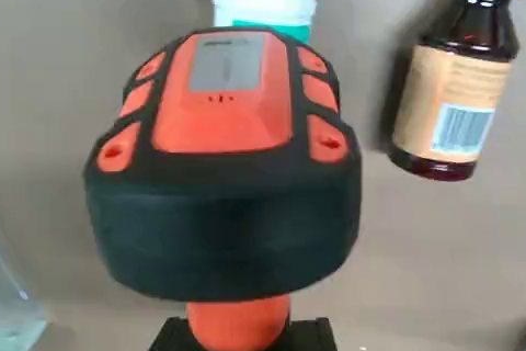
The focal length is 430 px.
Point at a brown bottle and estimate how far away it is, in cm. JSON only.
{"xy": [465, 51], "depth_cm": 17.7}
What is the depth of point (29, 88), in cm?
23.9
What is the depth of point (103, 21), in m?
0.218
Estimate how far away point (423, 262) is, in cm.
28.0
